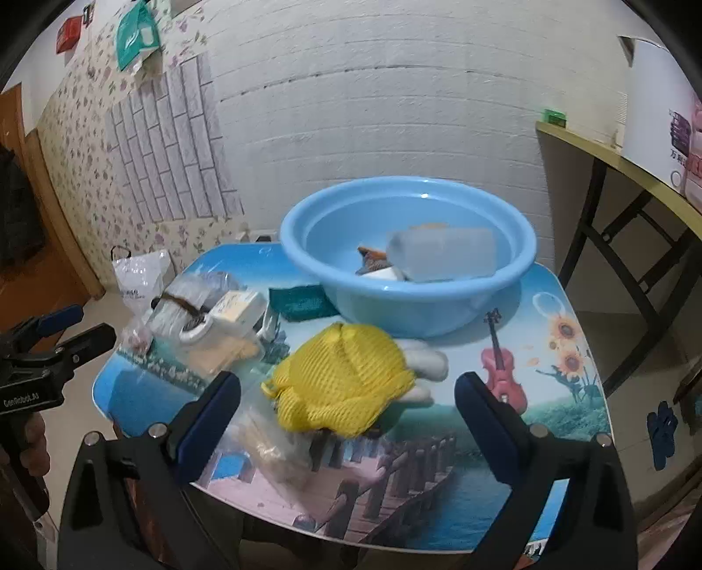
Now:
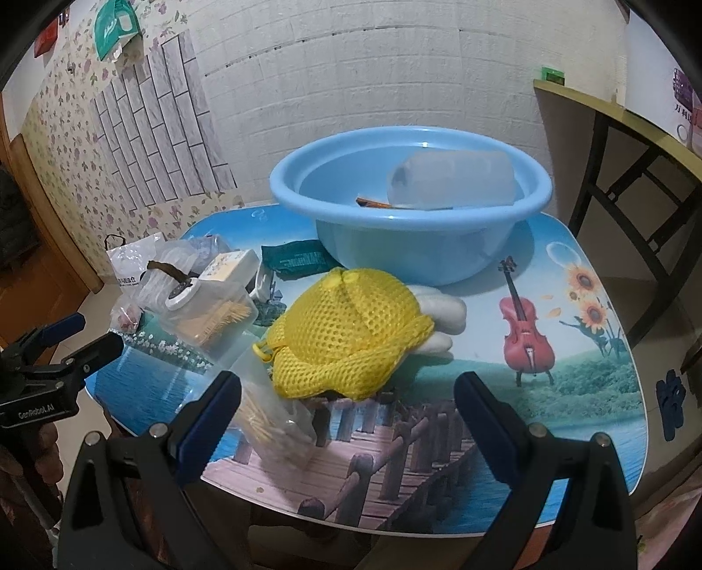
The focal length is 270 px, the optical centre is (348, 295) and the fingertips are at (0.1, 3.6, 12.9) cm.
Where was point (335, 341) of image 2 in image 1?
[332, 388]
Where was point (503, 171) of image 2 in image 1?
[488, 246]
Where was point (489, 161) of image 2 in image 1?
[476, 239]
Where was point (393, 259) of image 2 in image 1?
[387, 316]
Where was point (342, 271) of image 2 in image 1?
[341, 326]
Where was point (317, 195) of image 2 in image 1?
[322, 249]
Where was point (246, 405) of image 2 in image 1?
[251, 432]
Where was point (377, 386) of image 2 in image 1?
[364, 427]
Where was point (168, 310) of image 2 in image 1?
[181, 341]
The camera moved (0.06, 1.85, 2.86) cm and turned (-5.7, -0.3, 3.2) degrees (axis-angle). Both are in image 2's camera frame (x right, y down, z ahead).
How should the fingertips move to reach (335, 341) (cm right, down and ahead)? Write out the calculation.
Same point in image 1: (332, 388)
Lens distortion: too large to triangulate
Depth ~ 13.4 cm
Right of the camera = (x - centre x) * depth / focal length = (335 - 348) * 13.4 / 270 = -0.6 cm
Down from the camera = (y - centre y) * depth / focal length = (341 - 295) * 13.4 / 270 = 2.3 cm
From the fingertips = (right, down, depth) - fingertips = (-0.6, 2.3, 13.4) - (0.1, 3.6, 12.9) = (-0.7, -1.3, 0.5) cm
Would the fingertips close on that exact spot? maybe
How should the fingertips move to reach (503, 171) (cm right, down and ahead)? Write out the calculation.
Same point in image 1: (488, 246)
Lens distortion: too large to triangulate
Depth ~ 11.8 cm
Right of the camera ~ 8.5 cm
Down from the camera ~ -6.8 cm
From the fingertips = (right, down, depth) - fingertips = (8.5, -6.8, 11.8) - (0.1, 3.6, 12.9) = (8.4, -10.4, -1.1) cm
Would the fingertips close on that exact spot? no
